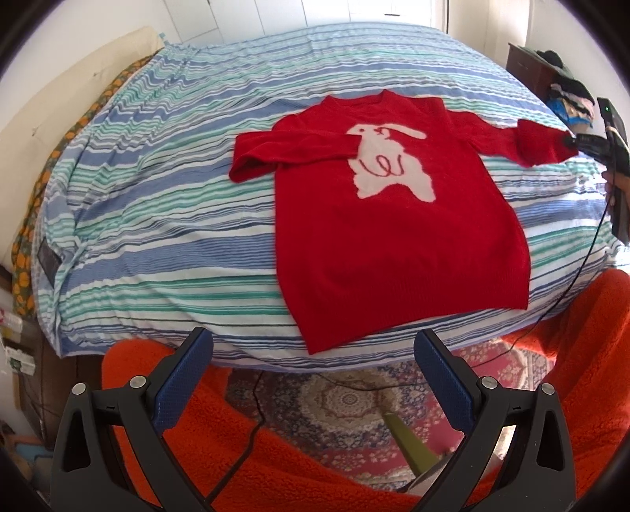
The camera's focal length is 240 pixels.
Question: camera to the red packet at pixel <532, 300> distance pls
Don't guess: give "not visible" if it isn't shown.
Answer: not visible

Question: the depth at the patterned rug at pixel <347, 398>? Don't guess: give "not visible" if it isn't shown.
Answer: ~0.606 metres

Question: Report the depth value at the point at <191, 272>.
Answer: ~0.305 metres

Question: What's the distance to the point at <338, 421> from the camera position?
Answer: ~0.576 metres

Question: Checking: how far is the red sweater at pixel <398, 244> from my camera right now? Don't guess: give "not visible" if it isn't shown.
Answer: ~0.269 metres

